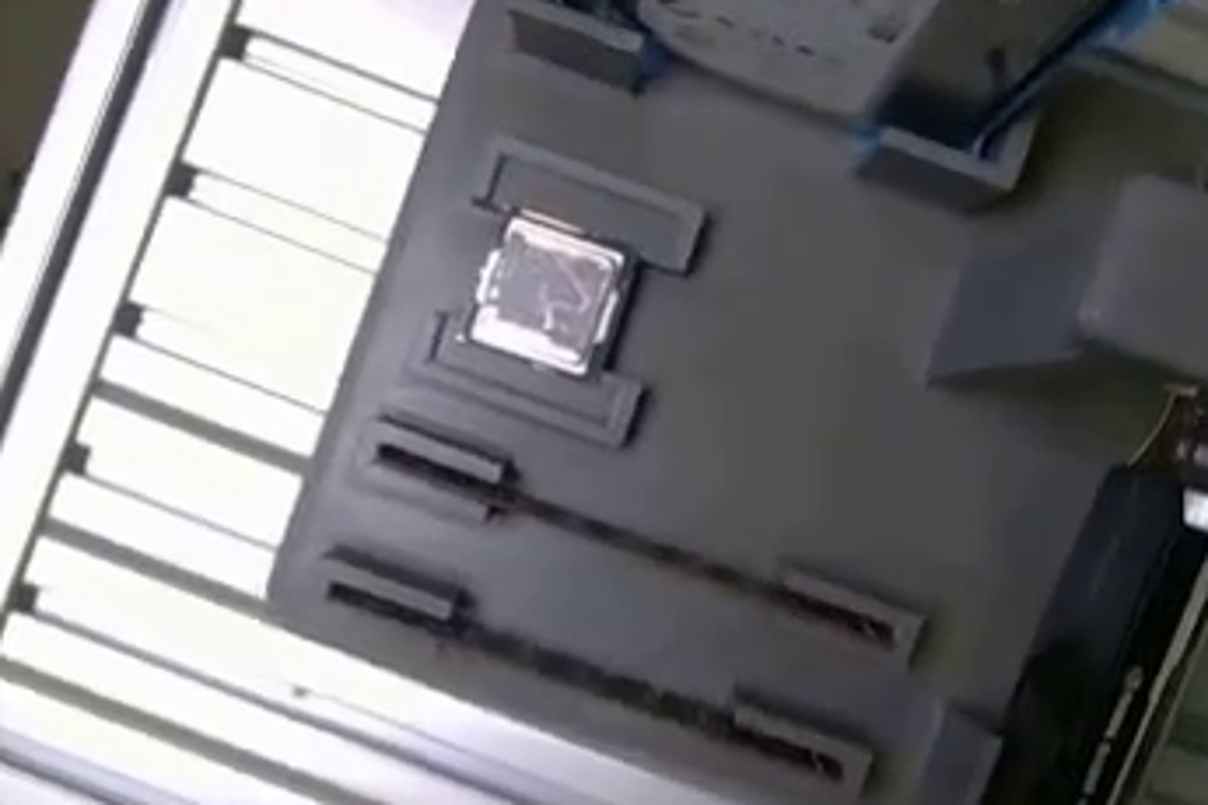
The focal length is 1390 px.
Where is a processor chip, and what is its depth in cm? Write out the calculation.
Pixel: (551, 285)
Edges: (481, 272), (613, 316)
Span in the image = sqrt((613 - 481)^2 + (316 - 272)^2) = 139 px
True span: about 3.5 cm
Depth = focal length * true span / span in the image = 1390 * 3.5 / 139 = 35.0 cm
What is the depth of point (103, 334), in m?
0.366
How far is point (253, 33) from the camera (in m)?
0.367
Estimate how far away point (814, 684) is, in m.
0.361
